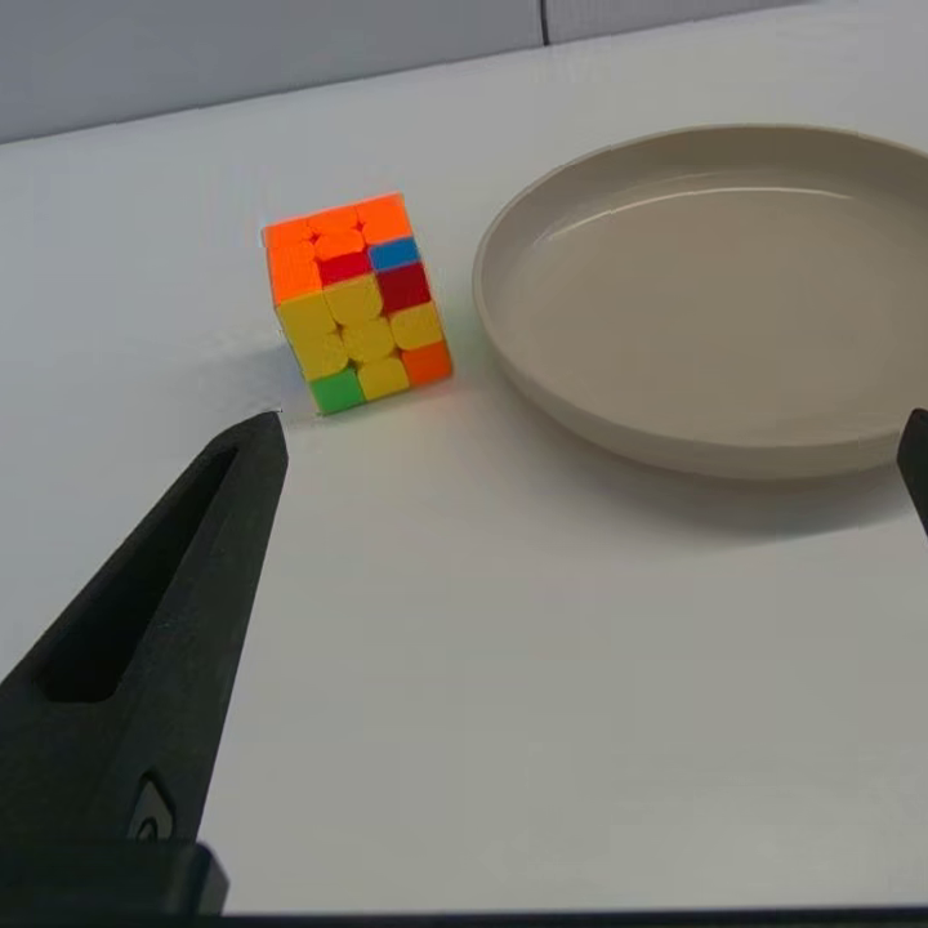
Find the true width of the cube @ (358, 317). Give it in centimeters.

5.4 cm

